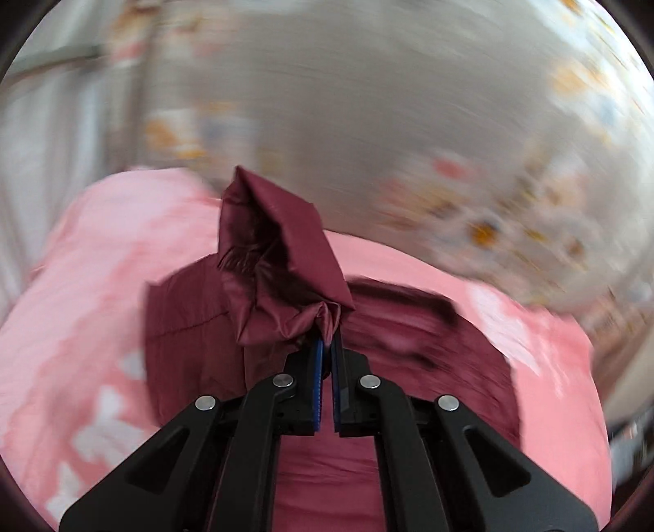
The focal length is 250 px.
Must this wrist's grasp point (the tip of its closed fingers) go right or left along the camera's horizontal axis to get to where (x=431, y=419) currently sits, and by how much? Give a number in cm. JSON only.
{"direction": "right", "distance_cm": 3.2}

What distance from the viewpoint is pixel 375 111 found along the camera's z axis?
0.335 metres

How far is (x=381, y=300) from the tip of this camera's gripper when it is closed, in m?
0.309

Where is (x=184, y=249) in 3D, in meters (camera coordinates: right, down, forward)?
(-0.279, -0.034, 0.436)

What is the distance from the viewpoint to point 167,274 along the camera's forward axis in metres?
0.394

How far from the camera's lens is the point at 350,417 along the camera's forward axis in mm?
65

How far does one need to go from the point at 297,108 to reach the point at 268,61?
10.1 centimetres

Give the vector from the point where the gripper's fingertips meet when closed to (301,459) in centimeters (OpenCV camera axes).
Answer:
(-3.1, 19.5, 10.6)

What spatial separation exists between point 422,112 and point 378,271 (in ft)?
1.052

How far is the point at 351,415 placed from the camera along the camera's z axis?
0.215ft

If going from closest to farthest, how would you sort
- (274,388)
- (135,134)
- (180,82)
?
(274,388) → (180,82) → (135,134)

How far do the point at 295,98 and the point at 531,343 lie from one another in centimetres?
79.7

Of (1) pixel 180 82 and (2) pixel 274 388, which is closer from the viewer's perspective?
(2) pixel 274 388

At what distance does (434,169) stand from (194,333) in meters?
0.463

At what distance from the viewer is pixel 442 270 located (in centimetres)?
58.3

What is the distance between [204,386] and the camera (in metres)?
0.277

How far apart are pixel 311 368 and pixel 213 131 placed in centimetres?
49.9

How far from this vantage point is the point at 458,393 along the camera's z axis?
1.131 ft

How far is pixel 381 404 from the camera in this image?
0.064 metres

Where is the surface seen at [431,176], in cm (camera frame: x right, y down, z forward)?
(18.2, -15.6, 39.6)

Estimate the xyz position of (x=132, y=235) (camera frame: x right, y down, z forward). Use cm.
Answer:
(-37.3, -5.8, 37.5)

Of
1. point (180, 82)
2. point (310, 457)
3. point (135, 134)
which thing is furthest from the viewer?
point (135, 134)

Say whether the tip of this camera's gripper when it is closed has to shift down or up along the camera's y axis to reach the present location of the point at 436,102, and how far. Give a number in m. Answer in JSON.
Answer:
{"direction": "up", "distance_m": 0.283}

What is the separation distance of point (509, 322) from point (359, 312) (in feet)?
1.464

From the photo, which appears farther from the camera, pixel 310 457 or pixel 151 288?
pixel 151 288

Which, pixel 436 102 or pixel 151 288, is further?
pixel 151 288

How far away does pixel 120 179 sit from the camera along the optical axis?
0.419 m
